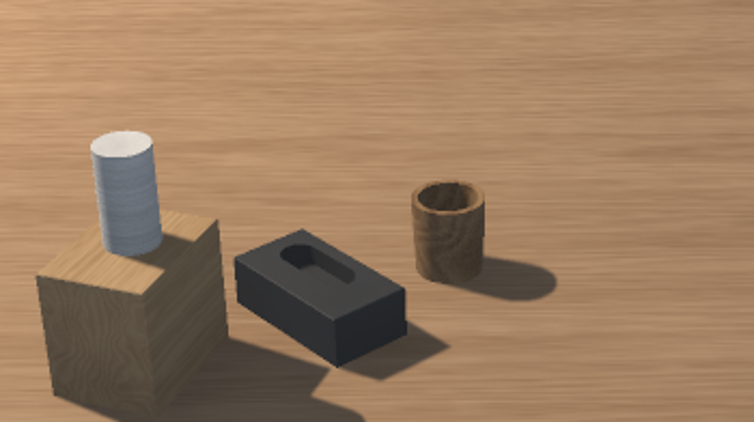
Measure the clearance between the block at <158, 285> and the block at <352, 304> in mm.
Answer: Roughly 21 millimetres
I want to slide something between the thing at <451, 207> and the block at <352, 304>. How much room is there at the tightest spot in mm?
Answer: Roughly 38 millimetres
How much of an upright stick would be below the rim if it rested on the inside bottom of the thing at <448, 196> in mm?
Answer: Roughly 37 millimetres
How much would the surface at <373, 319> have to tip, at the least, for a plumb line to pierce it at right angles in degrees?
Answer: Roughly 90°
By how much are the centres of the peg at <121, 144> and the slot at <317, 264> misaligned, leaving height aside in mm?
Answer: Roughly 87 millimetres
